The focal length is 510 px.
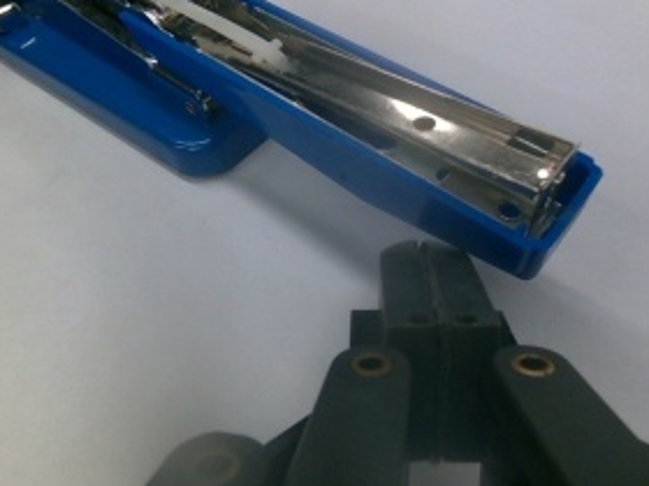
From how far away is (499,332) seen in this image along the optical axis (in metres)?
0.071

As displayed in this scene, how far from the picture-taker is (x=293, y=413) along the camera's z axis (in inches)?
4.07

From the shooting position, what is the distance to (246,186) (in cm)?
13.6

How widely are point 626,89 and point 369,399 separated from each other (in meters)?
0.135

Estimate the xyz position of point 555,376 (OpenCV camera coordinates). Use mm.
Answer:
(30, 17, 62)

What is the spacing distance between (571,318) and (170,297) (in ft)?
0.300

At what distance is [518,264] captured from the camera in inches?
3.37

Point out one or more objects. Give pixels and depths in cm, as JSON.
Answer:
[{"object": "stapler", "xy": [348, 102], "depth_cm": 10.0}]

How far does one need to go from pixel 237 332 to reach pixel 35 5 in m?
0.120

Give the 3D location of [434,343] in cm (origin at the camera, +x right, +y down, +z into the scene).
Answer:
(1.6, 1.5, 7.2)

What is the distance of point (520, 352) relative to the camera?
0.220ft

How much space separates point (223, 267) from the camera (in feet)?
0.405

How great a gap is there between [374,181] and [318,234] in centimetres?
3.0

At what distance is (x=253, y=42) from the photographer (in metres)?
0.116

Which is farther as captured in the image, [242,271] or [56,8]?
[56,8]

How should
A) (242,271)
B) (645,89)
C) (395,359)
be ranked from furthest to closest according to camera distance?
(645,89), (242,271), (395,359)

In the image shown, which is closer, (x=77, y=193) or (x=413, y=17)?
(x=77, y=193)

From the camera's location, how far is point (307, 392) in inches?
4.15
